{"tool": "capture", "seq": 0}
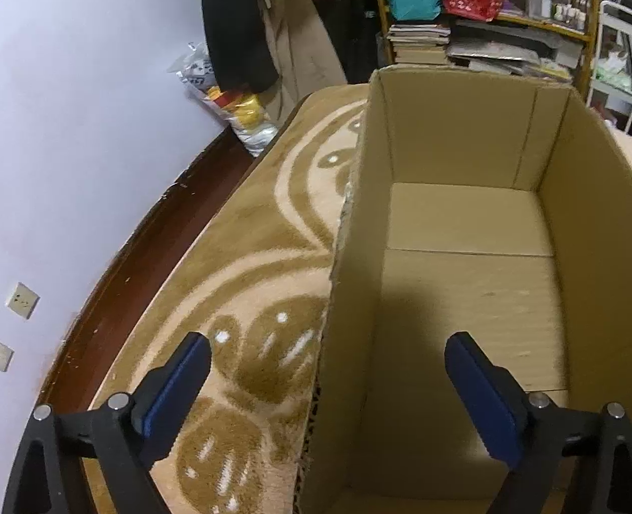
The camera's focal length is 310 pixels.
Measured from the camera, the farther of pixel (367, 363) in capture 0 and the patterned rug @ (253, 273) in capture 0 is the patterned rug @ (253, 273) in capture 0.
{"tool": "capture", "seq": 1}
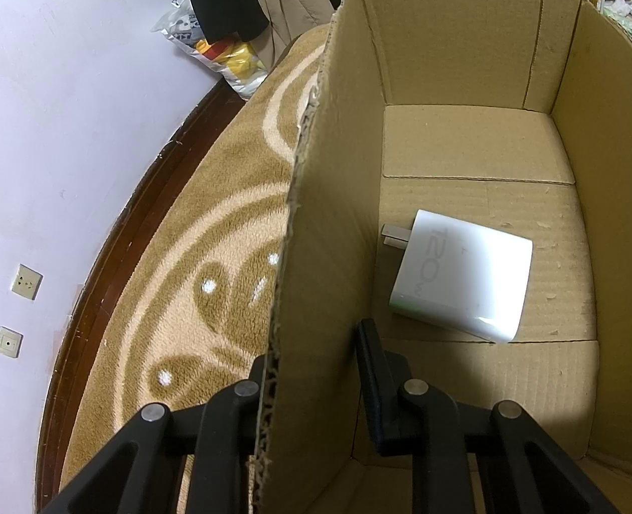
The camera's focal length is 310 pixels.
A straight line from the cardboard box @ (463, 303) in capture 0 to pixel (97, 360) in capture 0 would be 108.9 centimetres long.
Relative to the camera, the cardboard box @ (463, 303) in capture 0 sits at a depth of 18.8 centimetres.
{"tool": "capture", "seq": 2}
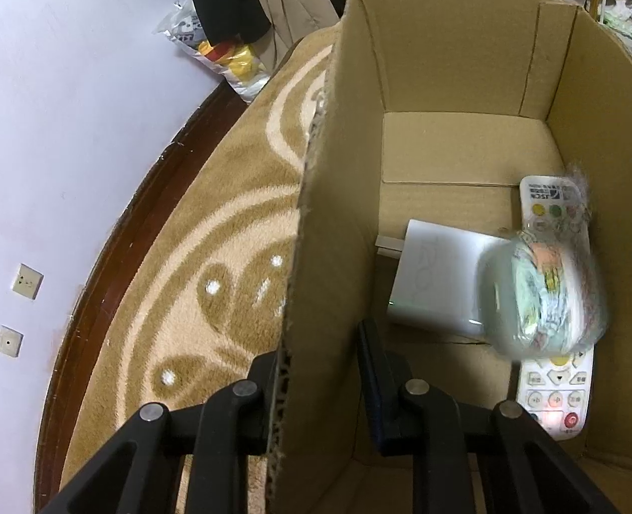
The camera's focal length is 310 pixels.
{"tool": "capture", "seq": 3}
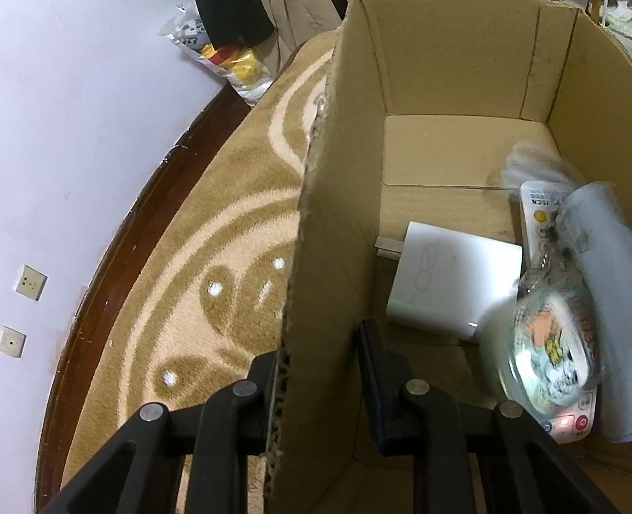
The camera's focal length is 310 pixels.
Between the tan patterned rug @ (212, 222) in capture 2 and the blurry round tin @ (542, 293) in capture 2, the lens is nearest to the blurry round tin.
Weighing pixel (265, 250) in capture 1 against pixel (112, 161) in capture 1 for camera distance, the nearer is pixel (265, 250) in capture 1.
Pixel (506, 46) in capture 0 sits 66.8 centimetres from the camera.
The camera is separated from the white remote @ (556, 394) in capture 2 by 10.4 centimetres.
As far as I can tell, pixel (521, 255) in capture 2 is 10.1 centimetres from the camera.
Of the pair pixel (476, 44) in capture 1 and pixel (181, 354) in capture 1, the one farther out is pixel (181, 354) in capture 1.
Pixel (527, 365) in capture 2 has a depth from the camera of 11.4 centimetres.
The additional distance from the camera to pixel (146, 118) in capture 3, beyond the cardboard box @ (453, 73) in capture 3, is 64.5 centimetres.
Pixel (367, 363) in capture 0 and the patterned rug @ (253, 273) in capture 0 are 13.6 centimetres apart.
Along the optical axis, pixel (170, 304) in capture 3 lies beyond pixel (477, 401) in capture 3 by 10.1 centimetres.
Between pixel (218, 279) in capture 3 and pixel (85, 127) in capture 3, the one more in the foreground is pixel (218, 279) in capture 3.
